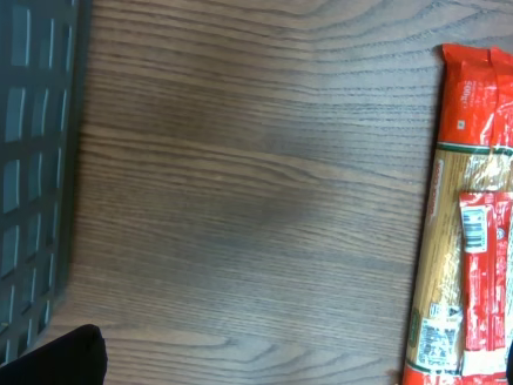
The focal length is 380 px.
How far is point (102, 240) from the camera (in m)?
0.304
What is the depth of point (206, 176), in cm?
29.0
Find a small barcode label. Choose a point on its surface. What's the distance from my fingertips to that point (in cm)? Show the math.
Where the fingertips would meet: pixel (297, 347), depth ~ 9.5 cm
Small barcode label: pixel (472, 213), depth ~ 25.7 cm
Ahead = object depth - fingertip depth = 25.7 - 9.5 = 16.2 cm
Right of the fingertips ~ 11.6 cm
Down from the fingertips ~ -3.3 cm
Straight-line distance = sqrt(ahead**2 + right**2 + down**2) = sqrt(16.2**2 + 11.6**2 + (-3.3)**2) = 20.2 cm
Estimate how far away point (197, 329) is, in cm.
32.7
